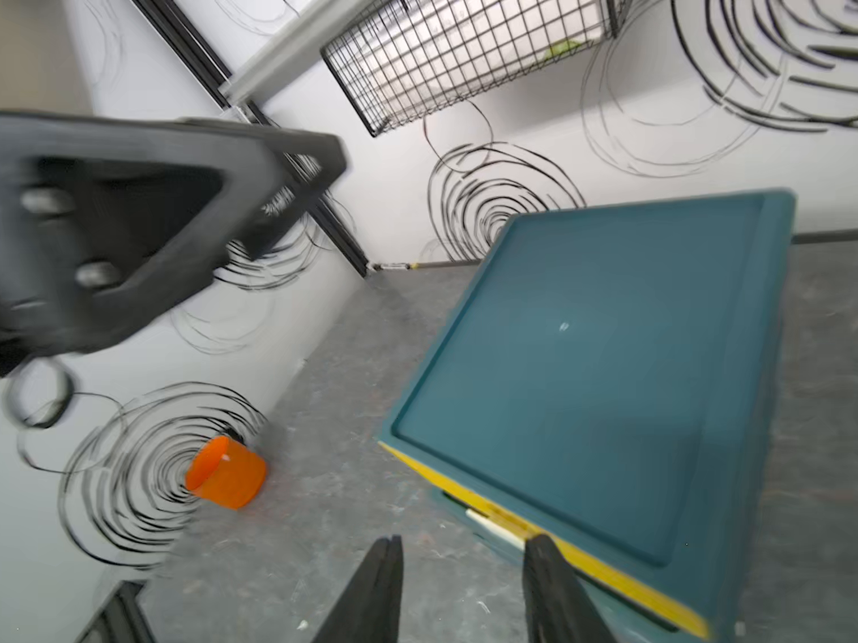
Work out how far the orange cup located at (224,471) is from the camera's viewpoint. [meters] 0.583 m.
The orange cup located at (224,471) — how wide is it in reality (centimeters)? 11.6 cm.
